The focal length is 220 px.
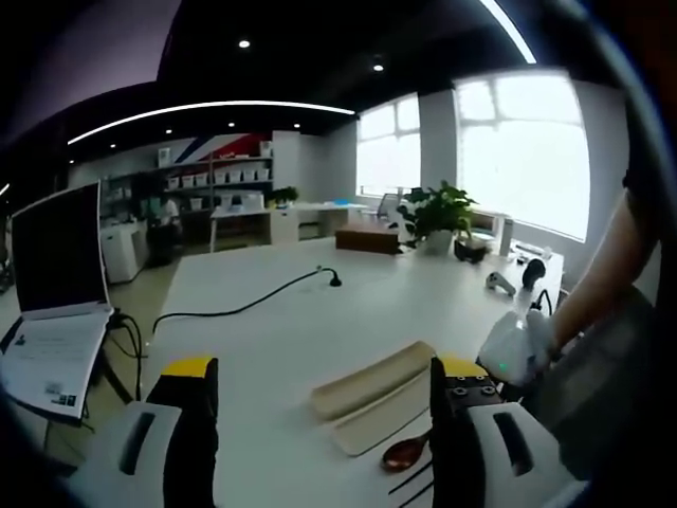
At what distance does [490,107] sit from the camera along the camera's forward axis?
1.819m

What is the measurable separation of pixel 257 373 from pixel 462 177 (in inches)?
123.71

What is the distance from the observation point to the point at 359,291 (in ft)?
2.187

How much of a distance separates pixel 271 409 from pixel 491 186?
2.993 m

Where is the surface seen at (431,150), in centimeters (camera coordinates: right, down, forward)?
(144.1, -157.6, 281.8)

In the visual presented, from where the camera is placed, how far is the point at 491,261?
0.943 m

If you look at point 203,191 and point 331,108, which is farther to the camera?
point 203,191

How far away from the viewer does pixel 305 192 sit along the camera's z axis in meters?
6.022

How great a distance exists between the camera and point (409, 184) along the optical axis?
11.394ft

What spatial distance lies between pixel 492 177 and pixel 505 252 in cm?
173.9

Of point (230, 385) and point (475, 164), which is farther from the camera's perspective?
point (475, 164)

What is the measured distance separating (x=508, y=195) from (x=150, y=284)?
15.397ft

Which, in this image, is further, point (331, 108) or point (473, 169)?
point (331, 108)

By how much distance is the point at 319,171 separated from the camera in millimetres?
6086

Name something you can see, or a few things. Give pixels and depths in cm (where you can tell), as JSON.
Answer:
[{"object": "laptop", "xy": [57, 260]}, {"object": "case", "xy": [370, 394], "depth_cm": 29.4}, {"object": "spoon bowl", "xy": [407, 452]}, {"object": "potted plant", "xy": [439, 212], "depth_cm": 98.7}, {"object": "black cable", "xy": [243, 307]}]

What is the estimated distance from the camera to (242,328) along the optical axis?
46.5 centimetres

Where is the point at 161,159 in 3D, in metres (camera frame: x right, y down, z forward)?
(-4.533, -2.586, 4.171)

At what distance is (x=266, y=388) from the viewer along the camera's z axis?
30.8 cm
